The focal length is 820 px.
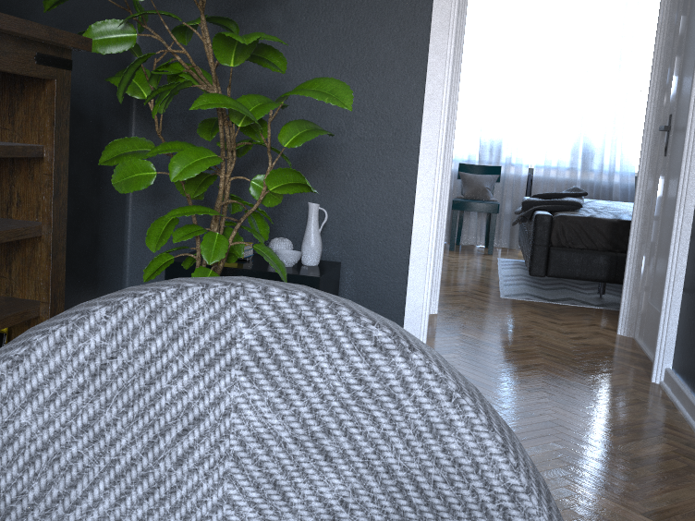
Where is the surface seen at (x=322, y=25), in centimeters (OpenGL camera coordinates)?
(-11, 104, -361)

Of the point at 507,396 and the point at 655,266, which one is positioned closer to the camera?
the point at 507,396

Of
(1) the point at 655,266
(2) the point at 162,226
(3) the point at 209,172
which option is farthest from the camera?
(1) the point at 655,266

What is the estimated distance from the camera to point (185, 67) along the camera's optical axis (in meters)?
2.64

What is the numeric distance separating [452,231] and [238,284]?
7039 millimetres

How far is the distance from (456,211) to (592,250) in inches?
92.6

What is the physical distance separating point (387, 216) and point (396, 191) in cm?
12

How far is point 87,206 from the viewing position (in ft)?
11.4

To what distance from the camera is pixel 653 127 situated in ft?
14.1

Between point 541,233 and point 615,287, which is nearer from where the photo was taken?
point 541,233

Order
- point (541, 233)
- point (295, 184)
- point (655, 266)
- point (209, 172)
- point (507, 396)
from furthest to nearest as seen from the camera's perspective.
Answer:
1. point (541, 233)
2. point (655, 266)
3. point (209, 172)
4. point (507, 396)
5. point (295, 184)

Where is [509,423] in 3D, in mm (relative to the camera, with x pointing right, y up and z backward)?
(559, -564, -2861)

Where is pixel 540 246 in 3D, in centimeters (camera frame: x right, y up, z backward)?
(122, 9, -528)

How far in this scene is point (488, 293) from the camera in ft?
17.9

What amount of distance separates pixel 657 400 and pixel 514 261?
3.88m

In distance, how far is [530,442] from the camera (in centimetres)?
269

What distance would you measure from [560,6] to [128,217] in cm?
536

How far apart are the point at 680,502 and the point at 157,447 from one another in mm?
2107

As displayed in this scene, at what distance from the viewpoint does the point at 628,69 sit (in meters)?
7.66

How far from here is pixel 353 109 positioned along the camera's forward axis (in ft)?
11.9

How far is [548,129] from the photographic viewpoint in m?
7.86

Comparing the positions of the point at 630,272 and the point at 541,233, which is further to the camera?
the point at 541,233

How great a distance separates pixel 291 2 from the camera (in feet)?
11.9
